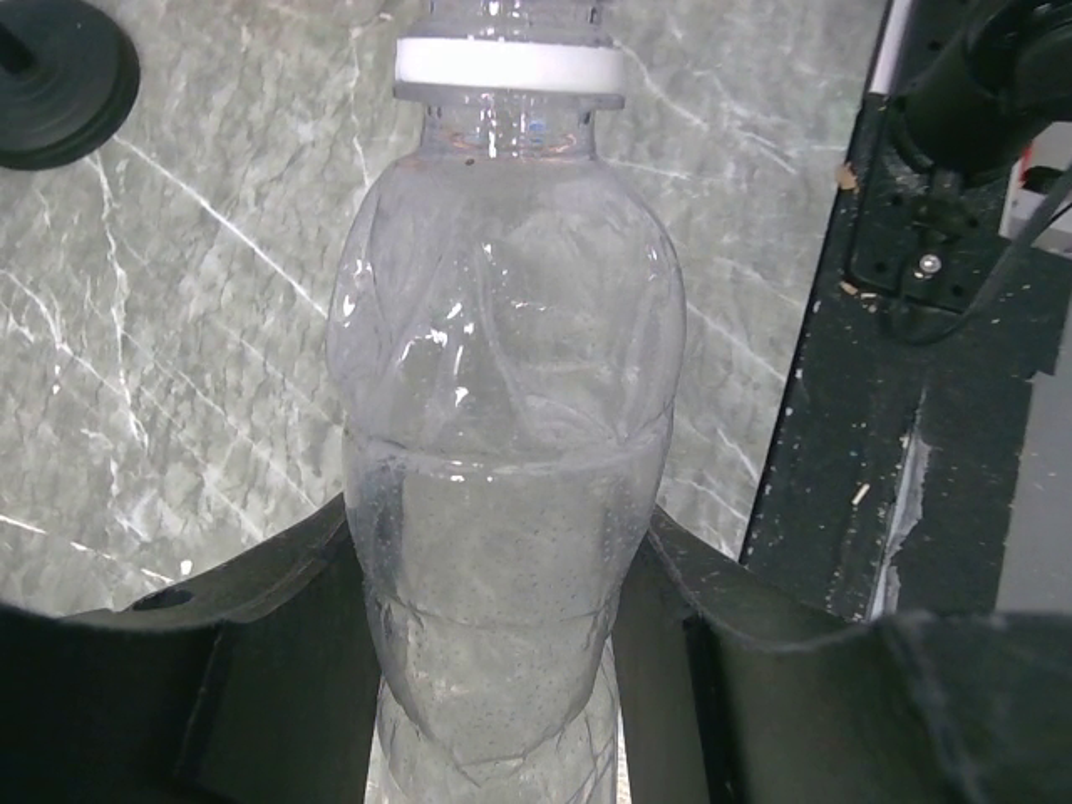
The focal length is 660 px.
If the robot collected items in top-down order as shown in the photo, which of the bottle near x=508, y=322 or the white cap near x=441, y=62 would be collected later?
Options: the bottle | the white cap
the bottle
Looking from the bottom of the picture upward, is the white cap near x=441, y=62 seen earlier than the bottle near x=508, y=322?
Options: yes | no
no
